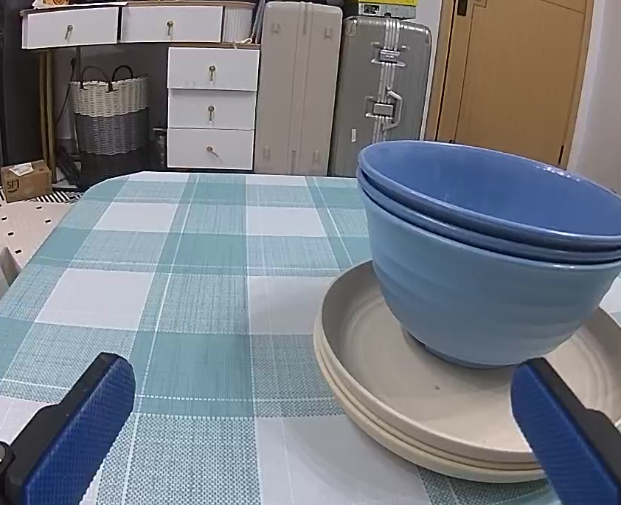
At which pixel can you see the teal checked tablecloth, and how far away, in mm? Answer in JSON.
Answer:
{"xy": [201, 280], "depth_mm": 403}

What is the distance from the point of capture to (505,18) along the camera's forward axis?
232.2cm

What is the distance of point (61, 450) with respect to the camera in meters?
0.072

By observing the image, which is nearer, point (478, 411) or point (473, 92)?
point (478, 411)

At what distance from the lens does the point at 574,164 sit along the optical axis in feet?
9.194

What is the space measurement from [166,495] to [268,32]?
1.855 metres

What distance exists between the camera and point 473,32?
235.7 cm

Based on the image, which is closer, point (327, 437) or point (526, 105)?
point (327, 437)

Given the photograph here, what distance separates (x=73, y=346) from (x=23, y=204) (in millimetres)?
1877

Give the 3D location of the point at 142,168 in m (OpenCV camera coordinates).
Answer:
(-0.830, -0.404, 2.099)

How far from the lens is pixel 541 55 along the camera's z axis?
7.980 feet

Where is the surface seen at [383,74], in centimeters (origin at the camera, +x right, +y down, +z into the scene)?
(31.0, -74.9, 179.5)

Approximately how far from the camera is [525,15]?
7.595 feet

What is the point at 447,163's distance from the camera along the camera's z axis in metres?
0.344

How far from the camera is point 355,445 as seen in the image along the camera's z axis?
0.253 metres

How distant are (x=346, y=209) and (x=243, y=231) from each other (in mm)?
154

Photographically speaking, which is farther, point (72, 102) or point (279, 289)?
point (72, 102)

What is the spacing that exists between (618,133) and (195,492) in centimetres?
307.8
